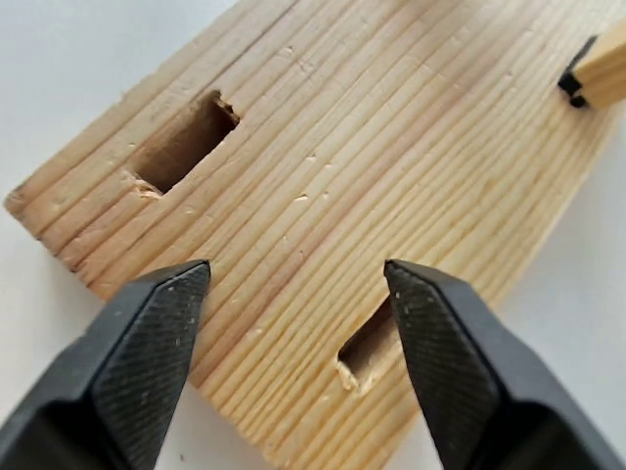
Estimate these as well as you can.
Q: distance between the surface at (x=395, y=164) and the seat board near (x=323, y=176)? Answer in centimetres. Approximately 3.0 centimeters.
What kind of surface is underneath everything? A plain, whitish surface
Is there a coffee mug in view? No, there is no coffee mug in view.
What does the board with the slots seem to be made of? Wood
Where along the depth axis is the seat board near (x=323, y=176), counting from the camera? Answer in centimetres. Approximately 11.2 centimeters.
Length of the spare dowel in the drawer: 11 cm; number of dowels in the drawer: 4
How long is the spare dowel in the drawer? 11 cm
